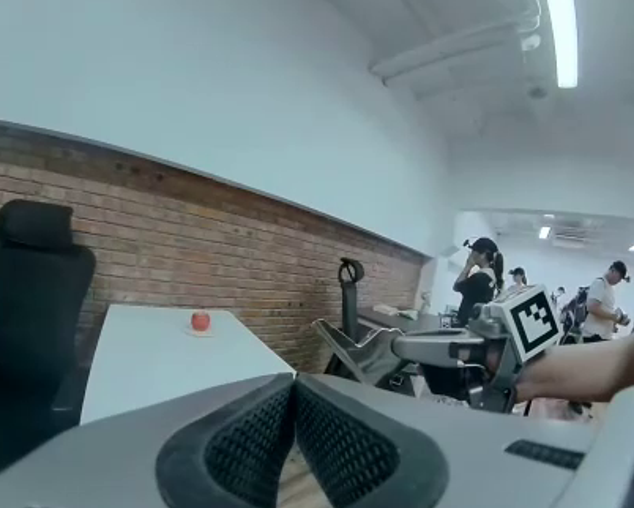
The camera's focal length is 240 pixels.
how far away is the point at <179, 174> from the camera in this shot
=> Maybe 103.5 cm.
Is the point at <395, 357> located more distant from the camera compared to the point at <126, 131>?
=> Nope.
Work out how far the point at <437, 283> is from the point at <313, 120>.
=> The distance is about 243.0 cm.
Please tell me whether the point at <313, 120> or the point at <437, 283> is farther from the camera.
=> I'd go with the point at <437, 283>.
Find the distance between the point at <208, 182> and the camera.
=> It's about 114.4 cm away.
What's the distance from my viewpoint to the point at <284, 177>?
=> The point at <284, 177> sits about 130.2 cm away.
